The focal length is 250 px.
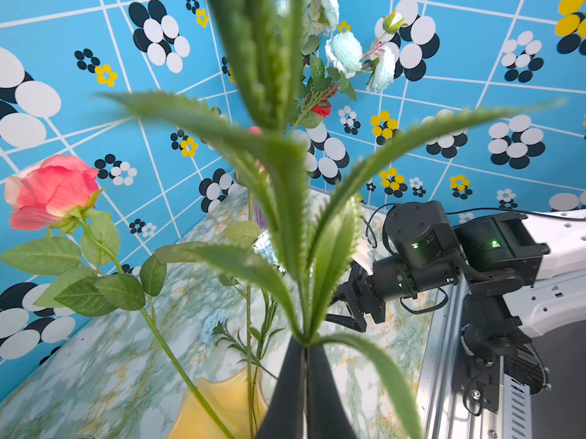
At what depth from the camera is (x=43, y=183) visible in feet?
0.761

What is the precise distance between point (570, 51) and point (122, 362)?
101.4 centimetres

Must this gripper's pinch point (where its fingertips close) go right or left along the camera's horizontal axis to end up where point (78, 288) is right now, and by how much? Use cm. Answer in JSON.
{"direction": "left", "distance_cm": 22.6}

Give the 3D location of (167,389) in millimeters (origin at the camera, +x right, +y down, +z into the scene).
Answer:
(-248, 314, 512)

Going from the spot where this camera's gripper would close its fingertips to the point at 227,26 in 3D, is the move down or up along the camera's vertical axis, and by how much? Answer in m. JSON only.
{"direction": "up", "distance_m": 0.092}

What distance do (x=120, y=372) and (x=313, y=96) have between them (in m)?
0.675

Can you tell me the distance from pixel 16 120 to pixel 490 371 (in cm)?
91.2

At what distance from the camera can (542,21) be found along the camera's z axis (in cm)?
38.1

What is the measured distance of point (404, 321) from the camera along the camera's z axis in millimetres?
546

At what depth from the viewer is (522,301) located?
36.2cm

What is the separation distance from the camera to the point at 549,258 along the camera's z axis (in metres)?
0.267

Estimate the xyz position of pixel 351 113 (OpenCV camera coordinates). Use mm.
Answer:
(167, -283, 680)

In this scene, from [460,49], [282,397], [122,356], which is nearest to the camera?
[282,397]

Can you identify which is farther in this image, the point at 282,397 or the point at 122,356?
the point at 122,356

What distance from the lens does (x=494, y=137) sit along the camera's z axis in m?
0.527

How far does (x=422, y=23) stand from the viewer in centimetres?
46.8

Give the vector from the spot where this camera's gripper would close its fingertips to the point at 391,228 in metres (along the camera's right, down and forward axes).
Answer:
(0.125, -0.036, 0.217)

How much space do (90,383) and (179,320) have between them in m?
0.185

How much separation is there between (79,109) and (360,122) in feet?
2.093

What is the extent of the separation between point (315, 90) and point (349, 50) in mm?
94

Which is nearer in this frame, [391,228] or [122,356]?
[391,228]

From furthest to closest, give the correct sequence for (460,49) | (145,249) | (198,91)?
(145,249)
(198,91)
(460,49)

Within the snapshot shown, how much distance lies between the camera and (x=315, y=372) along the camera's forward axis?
0.242 ft

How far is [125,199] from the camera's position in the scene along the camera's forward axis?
61.4 cm

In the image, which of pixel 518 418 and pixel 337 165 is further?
pixel 337 165

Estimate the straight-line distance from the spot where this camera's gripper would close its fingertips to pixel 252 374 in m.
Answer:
0.257

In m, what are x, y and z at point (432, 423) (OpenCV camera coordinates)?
(0.241, 0.329, 0.435)
